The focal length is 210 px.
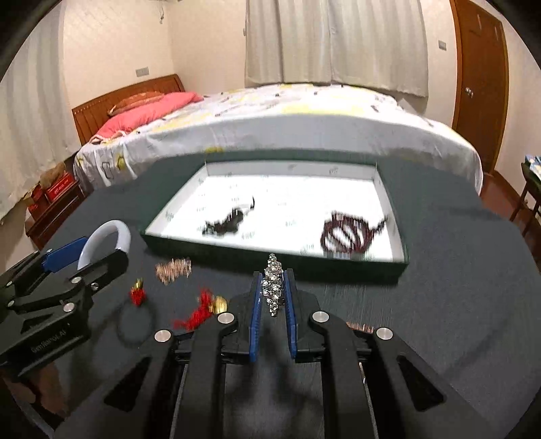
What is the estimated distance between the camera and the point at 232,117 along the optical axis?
1.845 feet

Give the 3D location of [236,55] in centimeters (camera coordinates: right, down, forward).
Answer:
(-35.7, -165.3, 147.1)

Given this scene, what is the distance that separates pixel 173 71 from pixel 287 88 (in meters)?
1.491

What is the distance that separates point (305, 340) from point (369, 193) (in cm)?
29.3

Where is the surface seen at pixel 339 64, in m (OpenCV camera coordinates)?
(0.558, -1.372, 1.285)

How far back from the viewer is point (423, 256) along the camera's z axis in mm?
206

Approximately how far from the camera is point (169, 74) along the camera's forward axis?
1.614 metres

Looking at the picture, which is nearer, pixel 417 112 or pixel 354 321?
pixel 354 321

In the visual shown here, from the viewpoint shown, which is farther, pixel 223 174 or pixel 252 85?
pixel 252 85

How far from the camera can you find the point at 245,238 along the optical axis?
26.2cm

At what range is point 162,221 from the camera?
11.39 inches

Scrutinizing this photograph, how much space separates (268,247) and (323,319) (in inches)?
6.86

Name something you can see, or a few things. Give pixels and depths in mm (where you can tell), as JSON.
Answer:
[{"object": "maroon bead strand", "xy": [345, 235]}, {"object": "crystal brooch", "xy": [273, 287], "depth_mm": 122}, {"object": "dark bracelet", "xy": [227, 221]}]

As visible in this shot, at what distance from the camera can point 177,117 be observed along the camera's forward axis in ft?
2.913

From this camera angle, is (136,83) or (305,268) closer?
(305,268)

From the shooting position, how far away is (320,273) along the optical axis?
0.205m

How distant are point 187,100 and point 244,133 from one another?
1215mm

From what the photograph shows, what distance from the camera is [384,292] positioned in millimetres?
183
